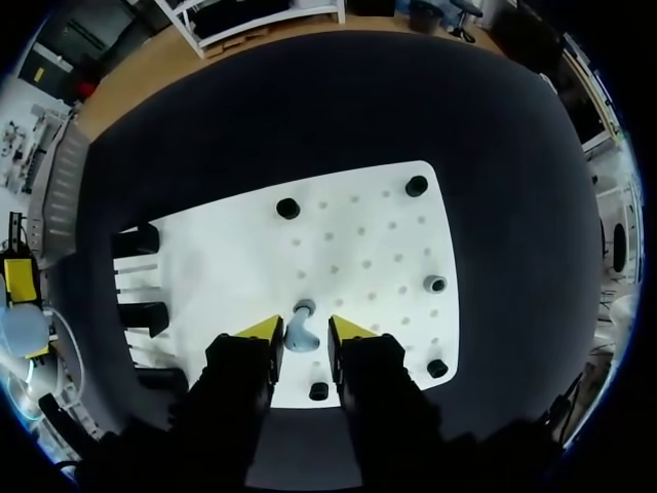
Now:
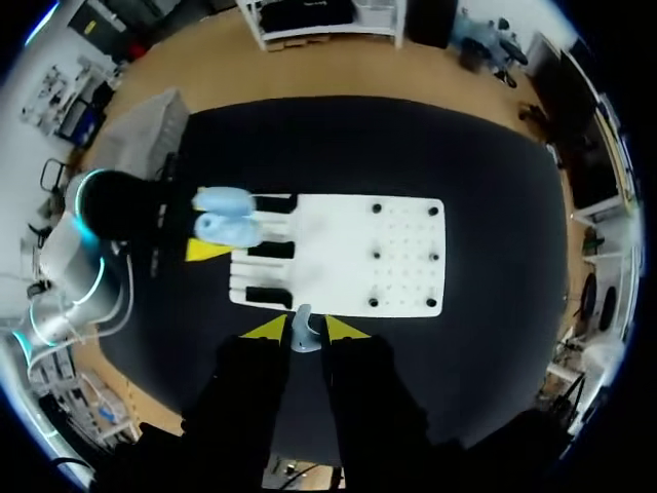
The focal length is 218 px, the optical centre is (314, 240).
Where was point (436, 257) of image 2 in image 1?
[441, 285]
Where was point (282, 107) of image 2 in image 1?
[161, 96]
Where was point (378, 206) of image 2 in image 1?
[290, 203]
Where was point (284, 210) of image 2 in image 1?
[139, 250]
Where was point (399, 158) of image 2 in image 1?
[329, 103]
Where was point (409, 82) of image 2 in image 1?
hidden
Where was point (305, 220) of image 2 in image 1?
[177, 258]
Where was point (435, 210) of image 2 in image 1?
[422, 181]
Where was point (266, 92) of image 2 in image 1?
hidden
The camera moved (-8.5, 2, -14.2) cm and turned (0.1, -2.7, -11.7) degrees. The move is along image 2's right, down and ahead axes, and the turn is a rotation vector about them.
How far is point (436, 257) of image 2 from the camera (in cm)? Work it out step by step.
Same point in image 1: (441, 285)
Lens distortion: too large to triangulate
Depth by eye ≈ 25.0 cm
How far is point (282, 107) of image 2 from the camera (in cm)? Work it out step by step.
Same point in image 1: (161, 96)
Lens distortion: too large to triangulate
Depth by eye ≈ 32.4 cm
